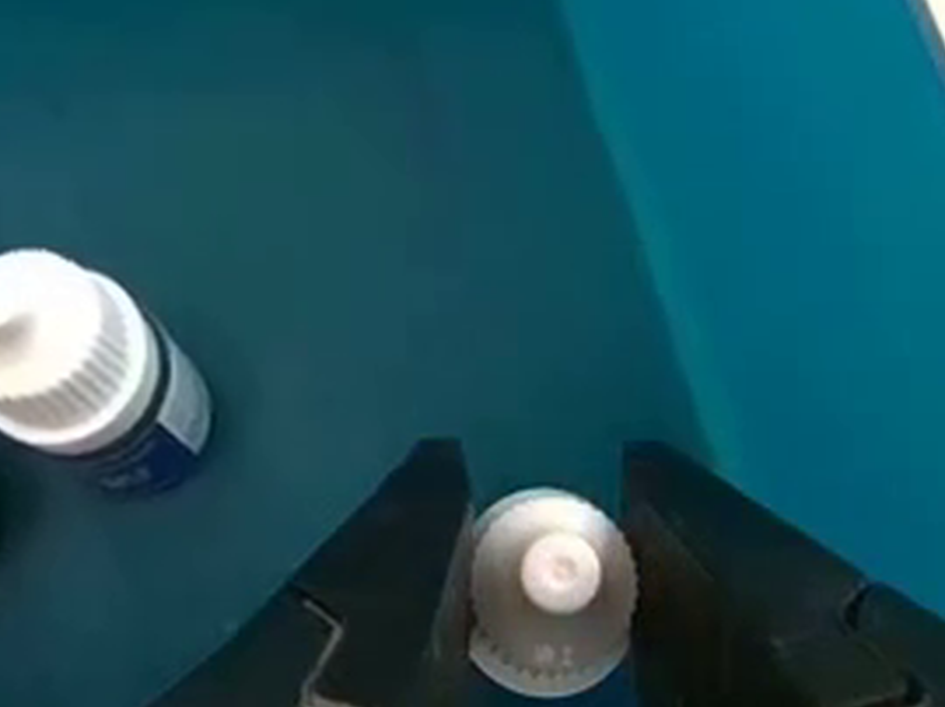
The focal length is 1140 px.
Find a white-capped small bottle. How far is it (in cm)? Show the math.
Pixel: (85, 383)
Edge pixels: (34, 446), (122, 291)
Size in the image = sqrt((122 - 34)**2 + (446 - 291)**2) = 178 px
Physical size ~ 1.8 cm
Distance = focal length * physical size / size in the image = 1140 * 1.8 / 178 = 11.5 cm
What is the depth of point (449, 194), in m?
0.151
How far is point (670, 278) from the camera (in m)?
0.146
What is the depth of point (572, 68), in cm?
15.6
